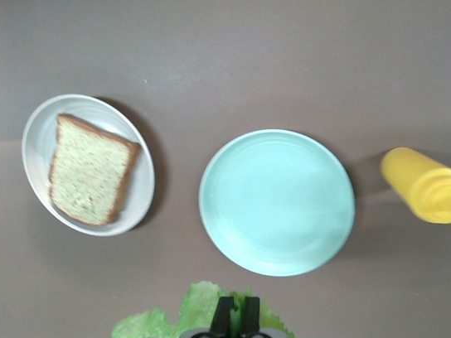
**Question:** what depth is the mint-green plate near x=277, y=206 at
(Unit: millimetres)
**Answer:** roughly 432 mm

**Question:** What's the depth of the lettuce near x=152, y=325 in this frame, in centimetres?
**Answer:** roughly 17.9 cm

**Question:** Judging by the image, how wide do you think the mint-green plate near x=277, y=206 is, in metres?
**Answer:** roughly 0.199 m

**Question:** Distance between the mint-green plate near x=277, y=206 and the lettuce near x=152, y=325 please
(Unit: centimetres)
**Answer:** roughly 27.4 cm

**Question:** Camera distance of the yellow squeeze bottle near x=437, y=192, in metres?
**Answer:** roughly 0.253 m

